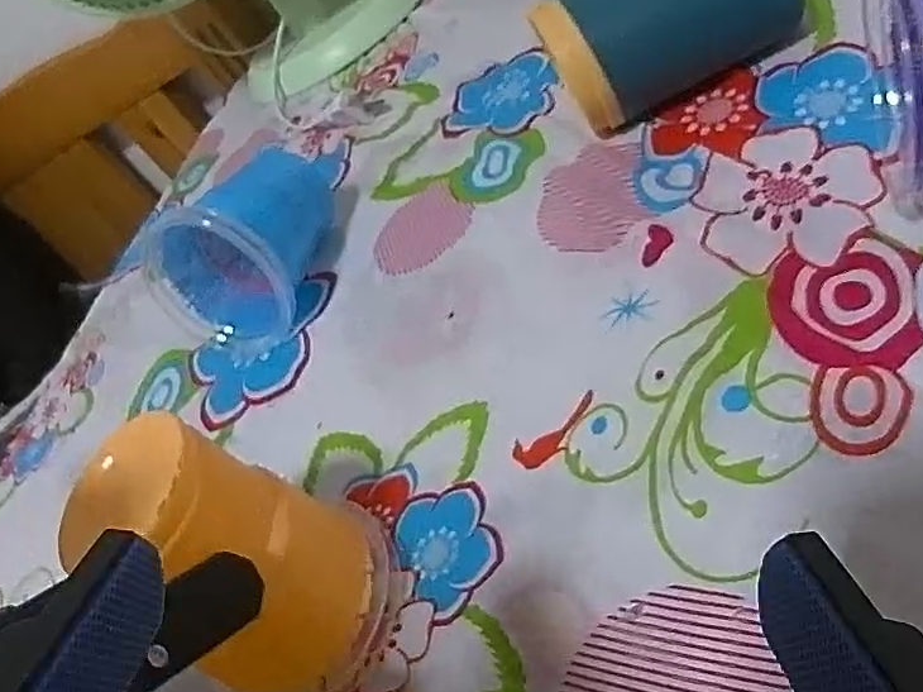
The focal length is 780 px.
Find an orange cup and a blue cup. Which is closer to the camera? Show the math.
Orange cup: at (159, 483), depth: about 17.7 cm
Blue cup: at (264, 227), depth: about 32.4 cm
Compare the depths: 17.7 < 32.4
Answer: orange cup
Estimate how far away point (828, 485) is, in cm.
17.3
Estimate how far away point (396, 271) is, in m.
0.330
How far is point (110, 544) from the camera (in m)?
0.101
